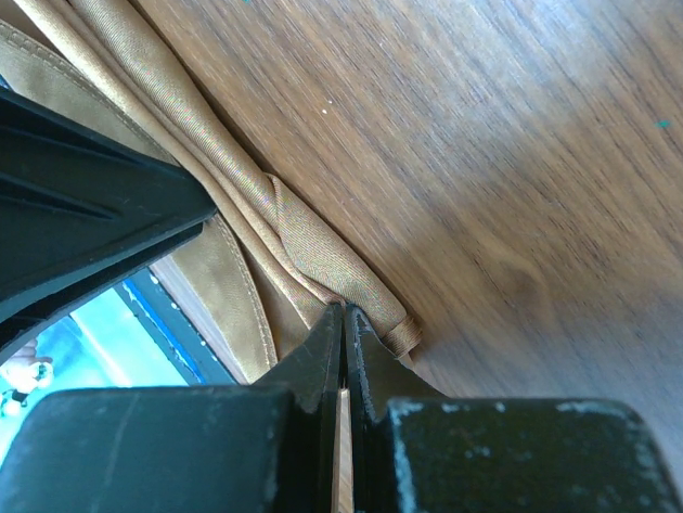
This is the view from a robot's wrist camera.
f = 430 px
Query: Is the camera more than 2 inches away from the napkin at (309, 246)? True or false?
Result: True
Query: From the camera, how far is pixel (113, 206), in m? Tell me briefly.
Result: From the lens, pixel (113, 206) is about 0.14 metres away.
